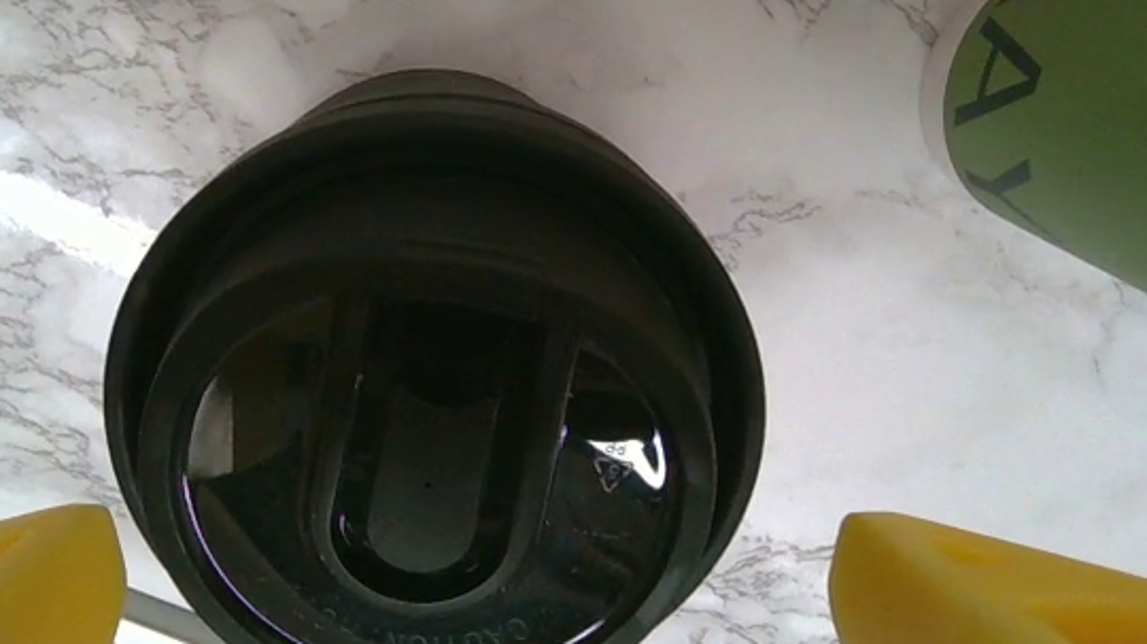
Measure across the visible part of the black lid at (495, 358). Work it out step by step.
Actual size ≈ 7.9 cm
Opposite edges: (183, 592), (683, 218)
Size in the image = √((683 − 183)² + (592 − 218)²) = 624 px
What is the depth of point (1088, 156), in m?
0.145
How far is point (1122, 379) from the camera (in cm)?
22.9
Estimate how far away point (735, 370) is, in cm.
10.7
